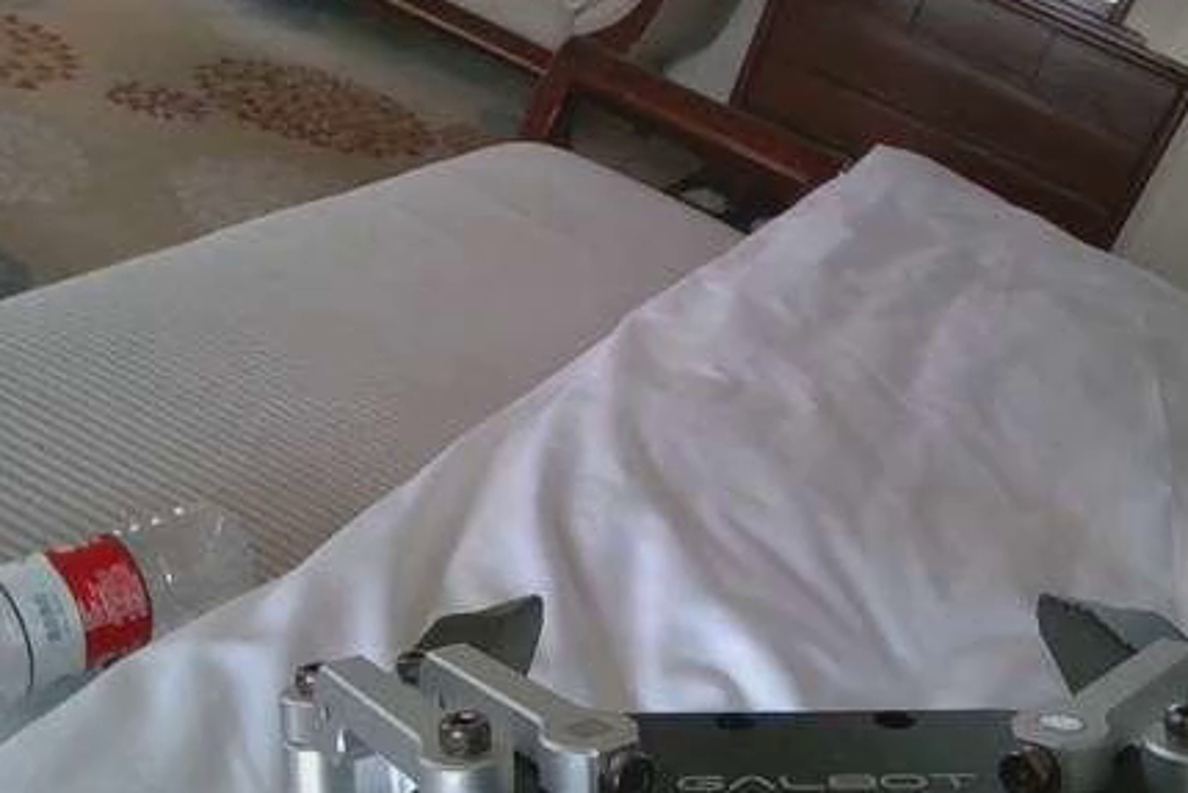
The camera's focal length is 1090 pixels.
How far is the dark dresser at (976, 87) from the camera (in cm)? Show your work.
Actual size ≈ 113.7 cm
Edge pixels: (769, 2), (1155, 161)
Size in pixels = √((1155 - 769)² + (161 - 2)²) = 417 px
Depth = focal length × actual size / size in pixels = 1090 × 113.7 / 417 = 297.2 cm
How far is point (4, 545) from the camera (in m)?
0.607
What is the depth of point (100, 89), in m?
2.278
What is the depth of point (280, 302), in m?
0.948
